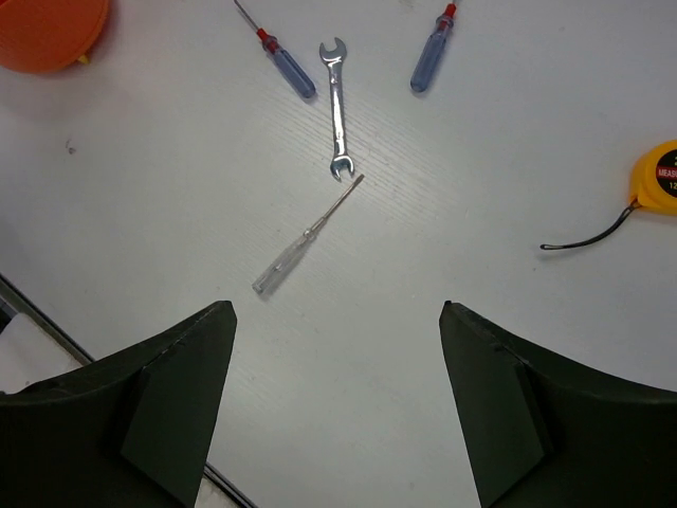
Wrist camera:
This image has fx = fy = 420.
Query: Is the tape measure seen at (661, 180) more than 10 centimetres from the gripper's fingertips in a straight line?
A: No
B: Yes
Result: B
Query: Can you tell me if the wrench seen at (336, 111) is right or left of the tape measure seen at (661, 180) in this shot?
A: left
B: right
Result: A
